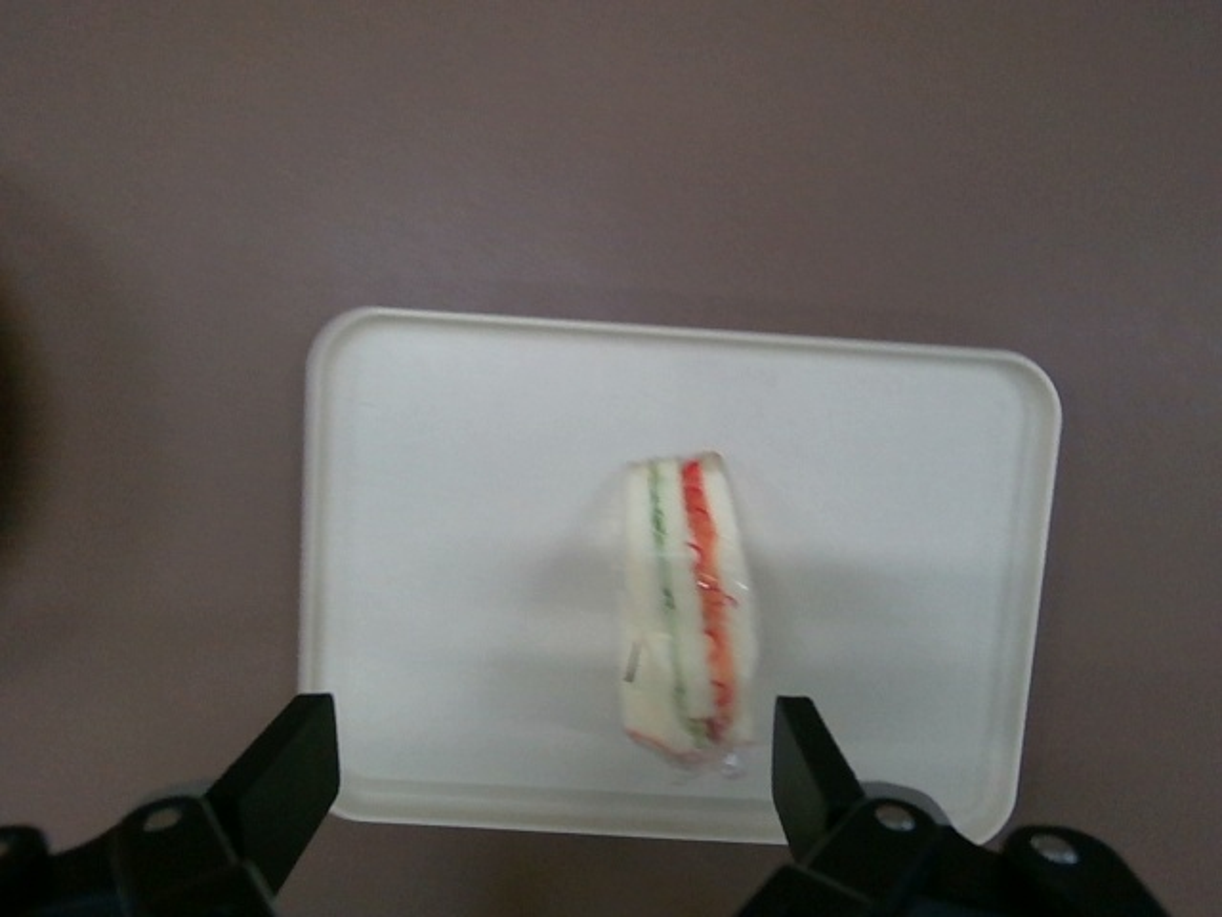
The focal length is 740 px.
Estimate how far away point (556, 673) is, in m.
0.392
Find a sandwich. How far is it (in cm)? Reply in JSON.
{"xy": [684, 602], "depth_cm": 37.6}
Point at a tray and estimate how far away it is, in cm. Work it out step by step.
Position in the image: (440, 440)
Edges: (302, 561), (1037, 608)
Apparent size = √((1037 − 302)² + (608 − 561)²) = 737 px
True size ≈ 39.0 cm
Depth = focal length × true size / apparent size = 740 × 39.0 / 737 = 39.2 cm
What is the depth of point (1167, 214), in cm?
37.8
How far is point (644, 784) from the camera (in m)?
0.398
